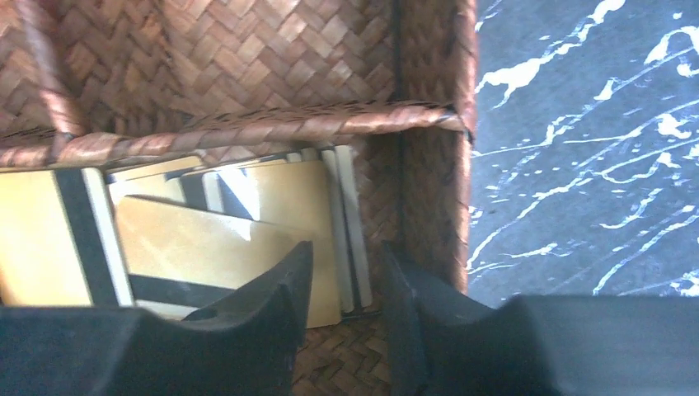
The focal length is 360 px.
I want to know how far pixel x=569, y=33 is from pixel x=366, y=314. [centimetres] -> 17.3 centimetres.
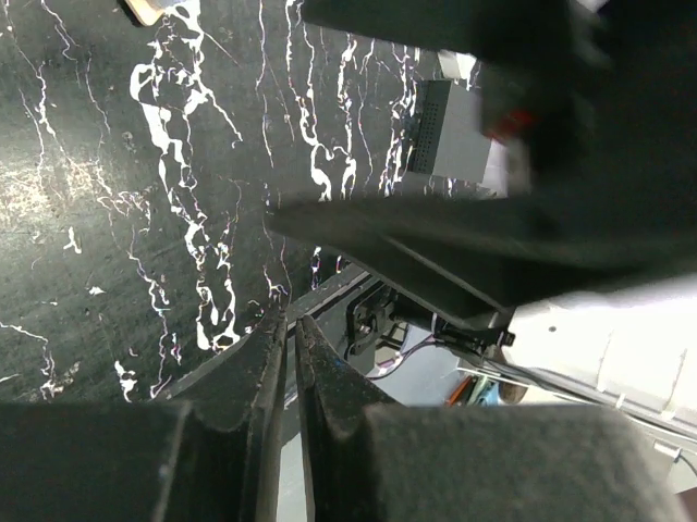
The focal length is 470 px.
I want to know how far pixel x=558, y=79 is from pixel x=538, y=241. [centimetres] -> 7.2 centimetres.
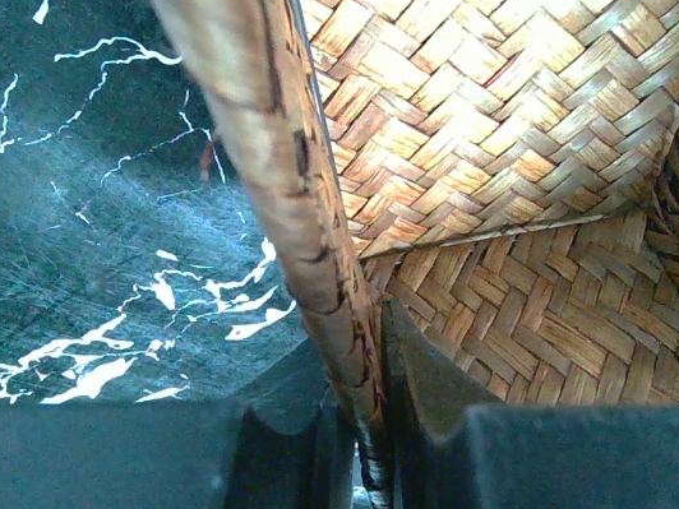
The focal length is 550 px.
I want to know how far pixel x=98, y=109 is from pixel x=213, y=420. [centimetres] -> 11.4 centimetres.
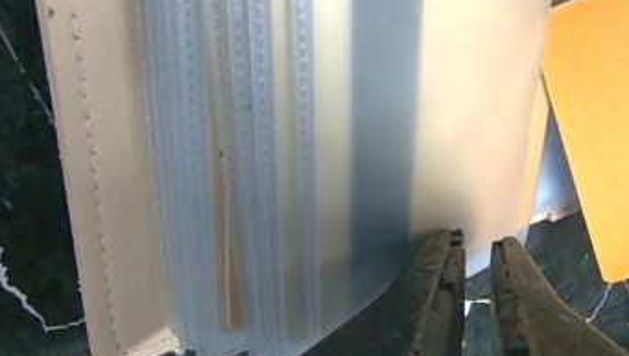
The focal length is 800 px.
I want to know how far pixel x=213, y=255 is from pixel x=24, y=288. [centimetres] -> 3.1 centimetres.
